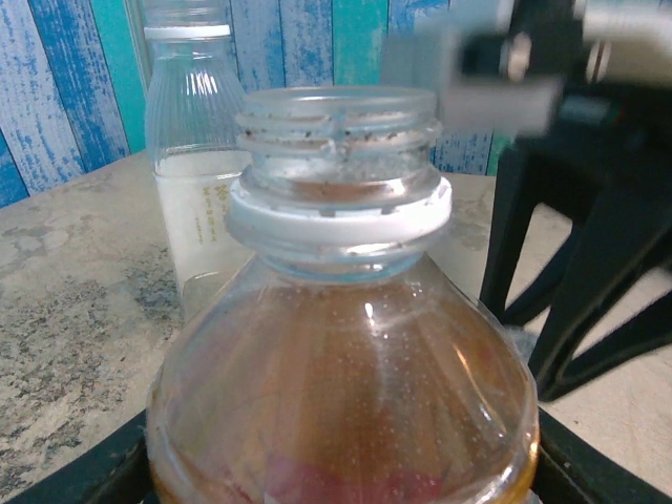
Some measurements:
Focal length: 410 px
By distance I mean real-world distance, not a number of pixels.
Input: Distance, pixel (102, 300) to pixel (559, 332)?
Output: 32.1 cm
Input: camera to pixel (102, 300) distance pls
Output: 32.1 cm
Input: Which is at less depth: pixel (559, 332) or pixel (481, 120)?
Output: pixel (481, 120)
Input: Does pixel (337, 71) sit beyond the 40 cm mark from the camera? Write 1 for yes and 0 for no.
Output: 1
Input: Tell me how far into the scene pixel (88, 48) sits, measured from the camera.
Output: 58.8 cm
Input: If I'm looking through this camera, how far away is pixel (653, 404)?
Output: 23.1 cm
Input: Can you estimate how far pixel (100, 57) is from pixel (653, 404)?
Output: 75.6 cm
